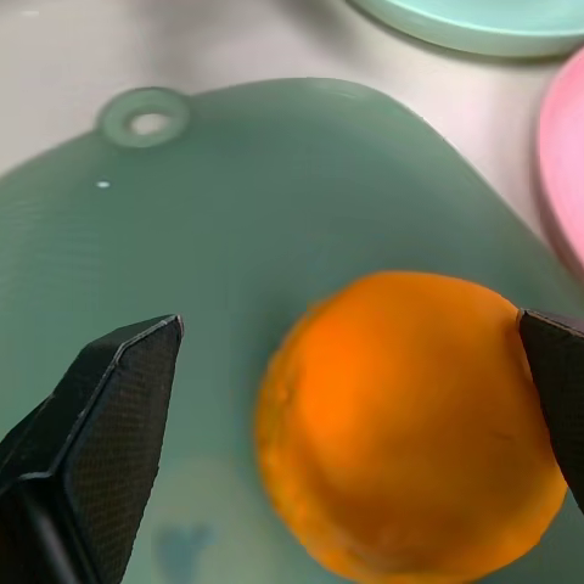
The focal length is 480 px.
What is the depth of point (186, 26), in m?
0.234
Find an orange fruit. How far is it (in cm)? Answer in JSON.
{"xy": [410, 471], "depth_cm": 8.6}
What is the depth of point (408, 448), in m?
0.088
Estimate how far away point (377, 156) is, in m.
0.199
